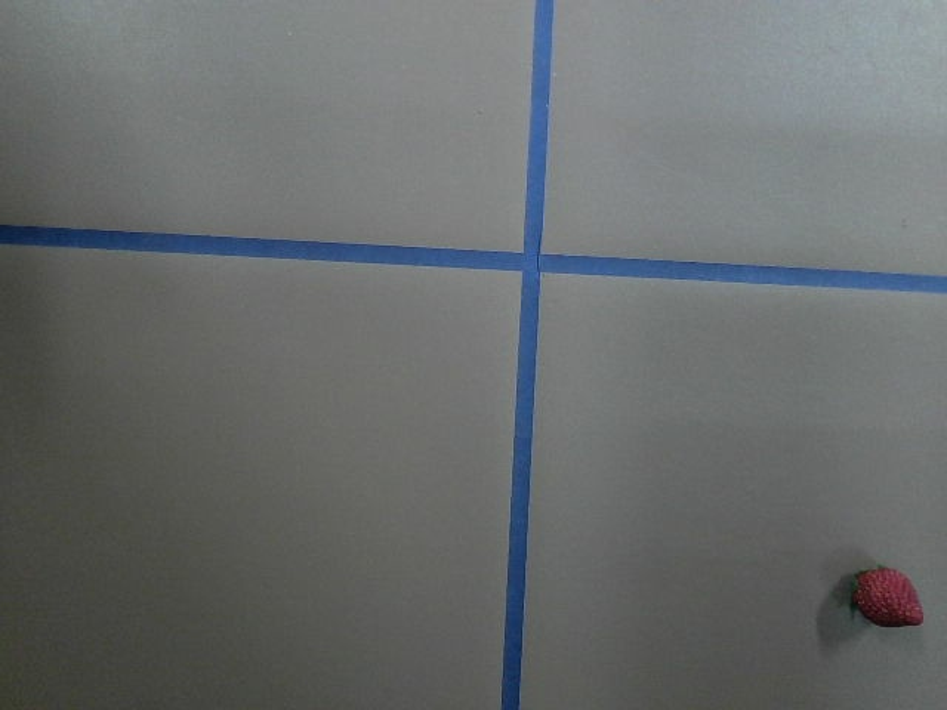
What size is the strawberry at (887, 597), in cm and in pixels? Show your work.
Physical size ≈ 2.9 cm
Endpoints: (887, 568), (887, 626)
Apparent size = 626 - 568 = 58 px
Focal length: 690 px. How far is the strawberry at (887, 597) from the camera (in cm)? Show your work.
Distance = focal length * physical size / apparent size = 690 * 2.9 / 58 = 34.5 cm
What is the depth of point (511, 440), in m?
0.37
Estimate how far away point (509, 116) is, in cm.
36.8
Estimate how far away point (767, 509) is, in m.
0.38
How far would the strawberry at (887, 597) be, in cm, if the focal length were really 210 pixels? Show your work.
Distance = focal length * physical size / apparent size = 210 * 2.9 / 58 = 10.5 cm
